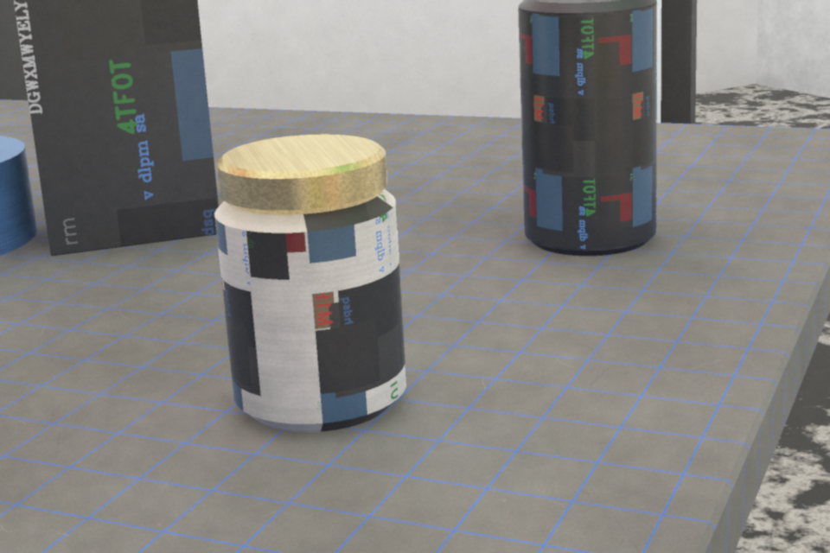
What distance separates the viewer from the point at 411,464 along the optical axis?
17.88 inches

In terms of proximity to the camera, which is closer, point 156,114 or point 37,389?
point 37,389

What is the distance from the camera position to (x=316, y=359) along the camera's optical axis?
0.467 m

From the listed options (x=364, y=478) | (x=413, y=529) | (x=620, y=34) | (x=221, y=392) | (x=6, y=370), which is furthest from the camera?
(x=620, y=34)

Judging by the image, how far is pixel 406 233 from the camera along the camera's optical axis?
2.335ft

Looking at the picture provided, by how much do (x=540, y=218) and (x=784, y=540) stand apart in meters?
1.371

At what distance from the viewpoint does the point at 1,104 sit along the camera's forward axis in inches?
44.57

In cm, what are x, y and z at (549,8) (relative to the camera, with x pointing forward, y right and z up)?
(62.6, 6.2, 12.4)

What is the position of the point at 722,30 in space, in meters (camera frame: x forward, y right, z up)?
(4.891, 1.110, 0.888)

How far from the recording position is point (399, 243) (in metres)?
0.696

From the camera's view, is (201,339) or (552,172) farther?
(552,172)

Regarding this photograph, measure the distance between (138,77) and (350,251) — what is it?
0.909 feet

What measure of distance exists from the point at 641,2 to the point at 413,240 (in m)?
0.168

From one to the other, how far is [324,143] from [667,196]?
31.8 centimetres

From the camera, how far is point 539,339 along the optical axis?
1.829 ft

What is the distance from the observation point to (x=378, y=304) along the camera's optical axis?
18.63 inches

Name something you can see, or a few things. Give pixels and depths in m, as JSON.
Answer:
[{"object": "can", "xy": [589, 123], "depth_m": 0.634}]

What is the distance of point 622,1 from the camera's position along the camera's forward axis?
622 mm
